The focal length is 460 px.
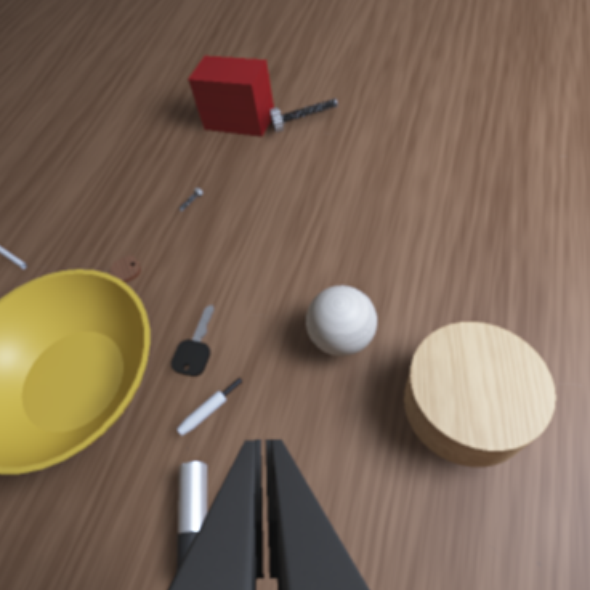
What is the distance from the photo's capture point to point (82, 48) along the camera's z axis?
1.642 feet

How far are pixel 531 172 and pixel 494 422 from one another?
0.667 feet

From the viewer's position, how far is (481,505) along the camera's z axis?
9.03 inches

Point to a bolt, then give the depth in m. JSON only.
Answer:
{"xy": [196, 193], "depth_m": 0.353}

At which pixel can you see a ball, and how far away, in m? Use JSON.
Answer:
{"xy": [340, 321], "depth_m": 0.246}

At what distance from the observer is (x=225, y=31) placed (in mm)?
485

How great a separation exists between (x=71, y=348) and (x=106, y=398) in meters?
0.047

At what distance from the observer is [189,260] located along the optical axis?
325 millimetres

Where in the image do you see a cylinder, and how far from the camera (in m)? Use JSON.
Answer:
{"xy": [478, 393], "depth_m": 0.222}

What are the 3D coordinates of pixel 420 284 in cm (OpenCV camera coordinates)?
(7.8, -0.7, 29.6)

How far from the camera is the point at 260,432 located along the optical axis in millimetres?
257

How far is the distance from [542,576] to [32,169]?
45.7 cm

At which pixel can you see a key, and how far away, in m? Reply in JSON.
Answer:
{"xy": [193, 350], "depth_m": 0.284}

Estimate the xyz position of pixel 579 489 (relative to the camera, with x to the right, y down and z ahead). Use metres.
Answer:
(0.133, 0.092, 0.230)

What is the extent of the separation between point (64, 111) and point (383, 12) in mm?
338

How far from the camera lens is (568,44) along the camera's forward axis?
40.7 cm

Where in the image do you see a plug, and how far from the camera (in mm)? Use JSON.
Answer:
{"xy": [207, 408], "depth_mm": 260}

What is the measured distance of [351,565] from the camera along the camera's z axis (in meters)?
0.071

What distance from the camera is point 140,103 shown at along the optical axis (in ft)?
1.419

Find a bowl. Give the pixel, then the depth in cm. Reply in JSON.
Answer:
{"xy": [45, 371], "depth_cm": 28.5}
